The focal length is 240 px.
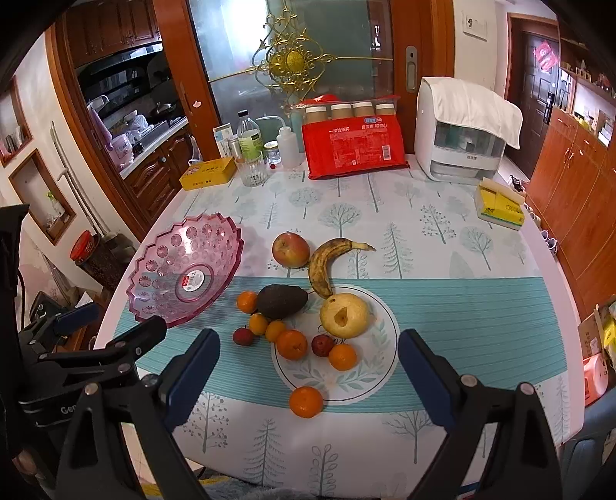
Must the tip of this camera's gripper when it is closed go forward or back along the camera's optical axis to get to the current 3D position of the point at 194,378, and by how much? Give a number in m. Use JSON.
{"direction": "back", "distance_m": 0.045}

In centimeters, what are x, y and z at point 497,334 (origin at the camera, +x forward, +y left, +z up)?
(30.4, -33.2, -12.4)

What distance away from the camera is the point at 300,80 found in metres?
0.56

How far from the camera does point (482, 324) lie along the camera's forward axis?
322 millimetres

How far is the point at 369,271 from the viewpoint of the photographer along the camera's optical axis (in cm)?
42.3

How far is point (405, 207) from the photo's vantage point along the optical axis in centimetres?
51.7

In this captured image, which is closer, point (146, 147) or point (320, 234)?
point (320, 234)

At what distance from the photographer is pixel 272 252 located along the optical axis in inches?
18.91

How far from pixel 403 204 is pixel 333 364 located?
408 millimetres

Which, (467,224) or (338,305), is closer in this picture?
(338,305)

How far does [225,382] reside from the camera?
1.069 feet

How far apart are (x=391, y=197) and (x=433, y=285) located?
263 millimetres

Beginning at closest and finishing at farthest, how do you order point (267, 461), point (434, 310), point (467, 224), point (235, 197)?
point (267, 461)
point (434, 310)
point (467, 224)
point (235, 197)

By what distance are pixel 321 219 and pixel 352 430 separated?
42.2 centimetres

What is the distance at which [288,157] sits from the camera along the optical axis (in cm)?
66.5

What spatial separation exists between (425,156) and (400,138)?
0.09 metres

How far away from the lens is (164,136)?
1.32 m

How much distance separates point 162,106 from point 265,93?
158.4 centimetres

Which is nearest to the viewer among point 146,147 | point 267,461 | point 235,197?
point 267,461

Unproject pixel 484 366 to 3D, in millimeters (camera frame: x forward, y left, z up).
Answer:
(278, -287, -166)

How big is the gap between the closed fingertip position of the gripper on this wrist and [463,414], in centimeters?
9.2

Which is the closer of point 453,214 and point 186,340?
point 186,340

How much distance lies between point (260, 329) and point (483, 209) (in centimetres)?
56.1

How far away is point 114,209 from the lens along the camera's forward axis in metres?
1.04

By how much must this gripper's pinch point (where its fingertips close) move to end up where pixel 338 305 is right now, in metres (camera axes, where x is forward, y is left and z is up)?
(0.199, -0.040, -0.021)

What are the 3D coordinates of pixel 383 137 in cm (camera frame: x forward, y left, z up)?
(55.0, -20.2, 34.6)

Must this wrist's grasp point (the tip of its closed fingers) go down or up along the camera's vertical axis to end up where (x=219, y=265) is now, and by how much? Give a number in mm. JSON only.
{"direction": "up", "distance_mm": 36}
